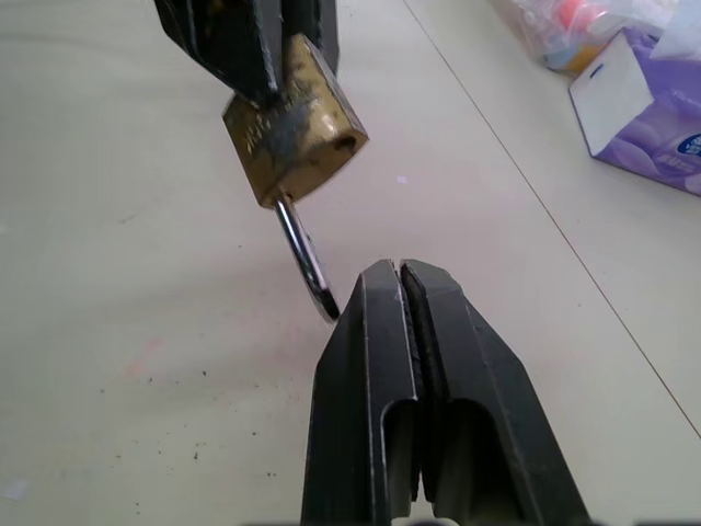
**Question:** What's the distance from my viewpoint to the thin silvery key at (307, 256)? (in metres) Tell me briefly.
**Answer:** The distance between the lens and the thin silvery key at (307, 256) is 0.091 metres.

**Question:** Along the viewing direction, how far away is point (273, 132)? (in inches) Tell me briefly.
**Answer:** Measured from the camera, point (273, 132) is 3.5 inches away.

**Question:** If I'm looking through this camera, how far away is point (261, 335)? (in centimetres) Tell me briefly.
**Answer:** The camera sees point (261, 335) at a depth of 18.1 centimetres.

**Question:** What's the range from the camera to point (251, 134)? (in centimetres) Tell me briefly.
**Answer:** Point (251, 134) appears at a camera distance of 9.4 centimetres.

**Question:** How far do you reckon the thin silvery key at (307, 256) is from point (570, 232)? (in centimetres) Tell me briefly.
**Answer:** The distance from the thin silvery key at (307, 256) to point (570, 232) is 25.9 centimetres.

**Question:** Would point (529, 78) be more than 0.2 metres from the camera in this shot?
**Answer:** Yes

